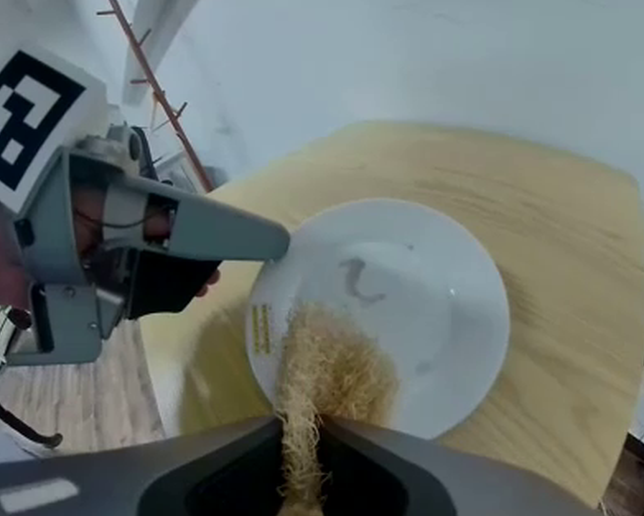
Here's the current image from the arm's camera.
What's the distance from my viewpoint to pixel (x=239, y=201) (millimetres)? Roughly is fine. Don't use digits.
Three hundred seventy-two millimetres
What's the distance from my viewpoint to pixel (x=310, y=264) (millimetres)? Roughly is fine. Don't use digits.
One hundred sixty-two millimetres
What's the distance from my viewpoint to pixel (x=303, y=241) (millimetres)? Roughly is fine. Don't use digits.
One hundred sixty-four millimetres
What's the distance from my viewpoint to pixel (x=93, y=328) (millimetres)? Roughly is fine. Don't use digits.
Ninety-eight millimetres
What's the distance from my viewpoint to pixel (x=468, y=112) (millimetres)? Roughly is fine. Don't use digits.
Three hundred ninety-five millimetres
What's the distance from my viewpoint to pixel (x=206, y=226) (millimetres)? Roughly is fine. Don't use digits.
One hundred sixteen millimetres
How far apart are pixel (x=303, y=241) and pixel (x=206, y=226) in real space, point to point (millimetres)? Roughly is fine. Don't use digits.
Sixty-six millimetres
